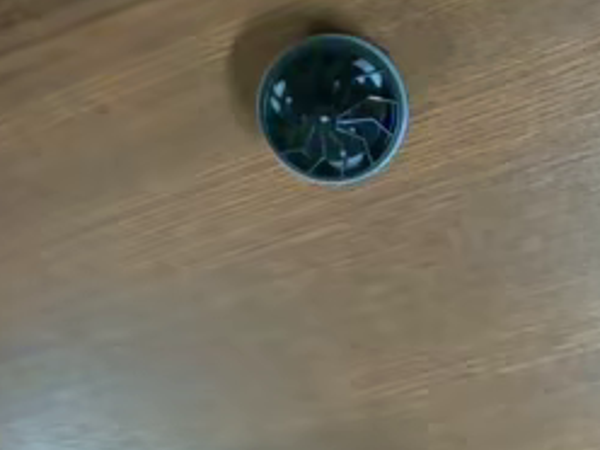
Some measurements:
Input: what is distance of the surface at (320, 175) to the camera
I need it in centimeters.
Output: 27.6cm
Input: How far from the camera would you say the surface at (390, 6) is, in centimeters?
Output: 27.6cm
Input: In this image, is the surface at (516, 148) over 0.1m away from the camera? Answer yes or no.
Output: Yes
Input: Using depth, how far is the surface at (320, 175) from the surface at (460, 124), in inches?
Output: 2.2in
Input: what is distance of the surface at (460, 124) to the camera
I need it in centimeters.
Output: 28.4cm
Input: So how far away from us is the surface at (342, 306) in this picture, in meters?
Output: 0.314m
